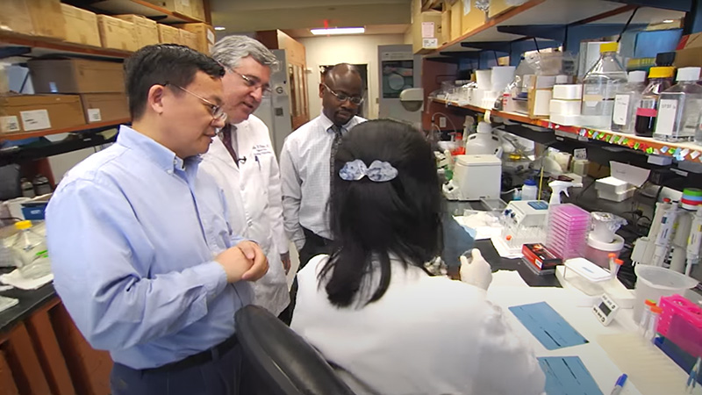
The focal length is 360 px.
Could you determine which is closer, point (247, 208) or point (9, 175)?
point (247, 208)

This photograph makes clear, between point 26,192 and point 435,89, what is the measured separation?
3.86m

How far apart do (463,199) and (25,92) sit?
280cm

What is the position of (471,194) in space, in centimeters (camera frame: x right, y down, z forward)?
(79, -2, 239)

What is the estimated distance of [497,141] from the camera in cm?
282

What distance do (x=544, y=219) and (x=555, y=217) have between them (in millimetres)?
172

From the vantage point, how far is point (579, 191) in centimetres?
220

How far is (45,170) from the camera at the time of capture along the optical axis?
7.95 ft

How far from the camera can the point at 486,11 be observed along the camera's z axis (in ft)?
6.04

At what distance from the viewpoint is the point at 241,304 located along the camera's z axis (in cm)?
108

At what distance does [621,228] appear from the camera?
1.71 meters

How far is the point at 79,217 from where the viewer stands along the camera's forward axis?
78 centimetres

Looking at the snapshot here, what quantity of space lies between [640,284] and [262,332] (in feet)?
3.87

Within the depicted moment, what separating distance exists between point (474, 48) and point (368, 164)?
2.81 m

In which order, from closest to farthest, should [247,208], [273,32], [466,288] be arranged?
[466,288]
[247,208]
[273,32]

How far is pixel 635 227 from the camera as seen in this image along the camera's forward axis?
1693mm

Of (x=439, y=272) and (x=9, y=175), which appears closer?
(x=439, y=272)

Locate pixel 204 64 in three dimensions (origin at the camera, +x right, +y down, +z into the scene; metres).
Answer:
(-0.40, -0.36, 0.99)

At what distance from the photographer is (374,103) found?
714 centimetres

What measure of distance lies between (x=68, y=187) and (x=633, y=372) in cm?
145

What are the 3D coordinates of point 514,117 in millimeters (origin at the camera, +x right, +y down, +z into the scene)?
(805, -395, 1795)

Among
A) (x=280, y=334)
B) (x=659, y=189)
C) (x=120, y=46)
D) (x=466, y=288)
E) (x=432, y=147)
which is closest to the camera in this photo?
(x=280, y=334)

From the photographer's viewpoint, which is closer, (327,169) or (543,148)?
(327,169)
